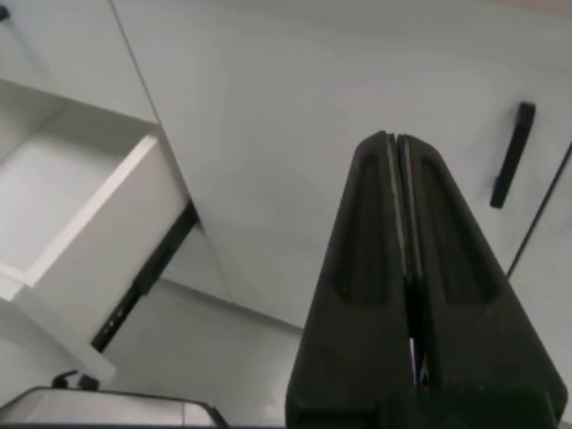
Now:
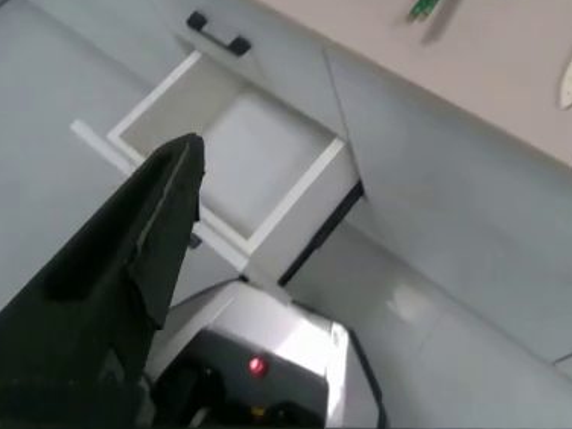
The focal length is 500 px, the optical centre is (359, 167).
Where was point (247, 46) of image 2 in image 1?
[2, 13]
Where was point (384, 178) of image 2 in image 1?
[212, 172]
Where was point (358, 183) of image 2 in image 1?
[188, 205]
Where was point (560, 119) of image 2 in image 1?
out of view
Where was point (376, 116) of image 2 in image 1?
[177, 46]
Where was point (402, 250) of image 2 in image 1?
[261, 302]
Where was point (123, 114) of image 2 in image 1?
out of view
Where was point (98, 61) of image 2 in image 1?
out of view
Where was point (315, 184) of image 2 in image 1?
[122, 191]
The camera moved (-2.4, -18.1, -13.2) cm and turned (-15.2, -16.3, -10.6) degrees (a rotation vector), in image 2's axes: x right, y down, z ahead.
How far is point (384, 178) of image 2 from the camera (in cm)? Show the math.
Same point in image 1: (212, 172)
Lens distortion: small
Corrected for the turn = (212, 172) rotated by (15.2, 16.3, 10.6) degrees = (370, 25)
Disparity in y = 25 - 178 = -153 px
Pixels from centre = 25 - 167 = -142 px
Depth = (focal length * move down - pixels from centre * move ahead) / disparity = (500 * (-18.1) - (-142) * (-13.2)) / (-153) = (-9050 - 1874.4) / (-153) = -10924.4 / (-153) = 71.4 cm
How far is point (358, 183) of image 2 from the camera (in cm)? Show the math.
Same point in image 1: (188, 205)
Lens distortion: small
Corrected for the turn = (188, 205) rotated by (15.2, 16.3, 10.6) degrees = (343, 54)
Disparity in y = 54 - 183 = -129 px
Pixels from centre = 54 - 167 = -113 px
Depth = (focal length * move down - pixels from centre * move ahead) / disparity = (500 * (-18.1) - (-113) * (-13.2)) / (-129) = (-9050 - 1491.6) / (-129) = -10541.6 / (-129) = 81.7 cm
